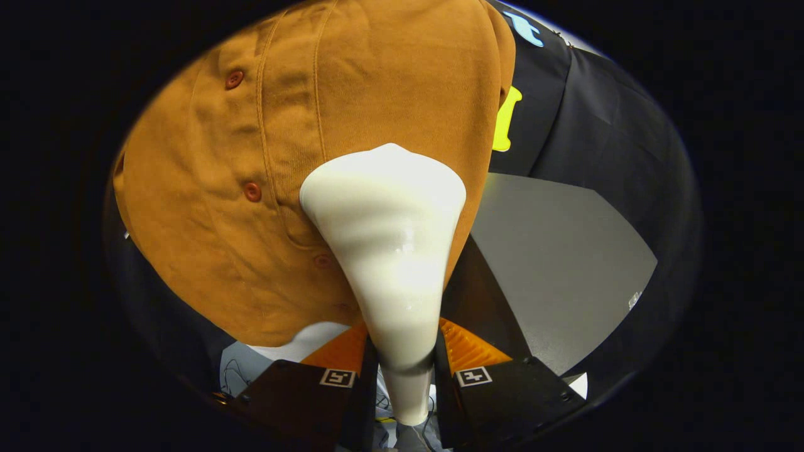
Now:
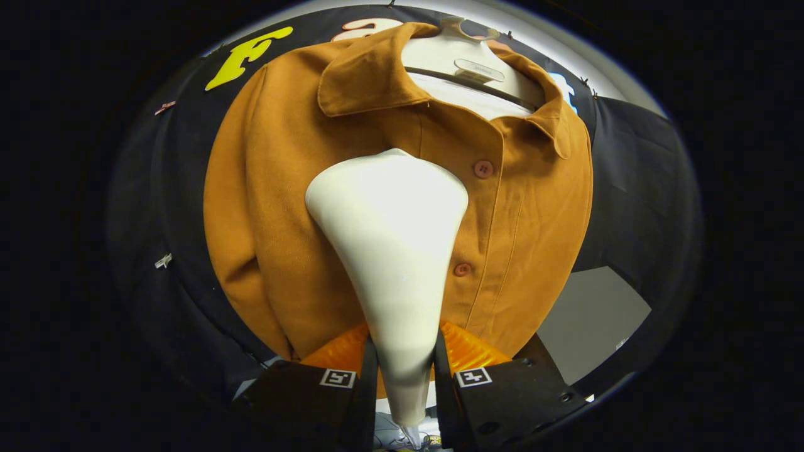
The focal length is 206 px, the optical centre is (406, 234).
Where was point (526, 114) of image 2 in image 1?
out of view
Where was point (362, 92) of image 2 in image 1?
moved
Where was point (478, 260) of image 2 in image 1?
[252, 66]
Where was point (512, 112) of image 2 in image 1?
out of view
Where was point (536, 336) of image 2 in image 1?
[472, 245]
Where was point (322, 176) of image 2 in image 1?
moved
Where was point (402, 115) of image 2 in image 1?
moved
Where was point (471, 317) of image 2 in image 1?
[271, 163]
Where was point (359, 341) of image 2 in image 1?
on the gripper
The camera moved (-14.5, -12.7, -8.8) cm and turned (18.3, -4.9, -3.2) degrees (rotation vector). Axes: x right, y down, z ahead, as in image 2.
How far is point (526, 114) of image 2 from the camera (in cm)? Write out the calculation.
In image 1: out of view, so can't triangulate
Depth by eye ~ 12.5 cm
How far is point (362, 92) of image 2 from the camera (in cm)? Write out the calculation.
In image 1: it moved, so can't triangulate
Depth by eye ~ 9.0 cm
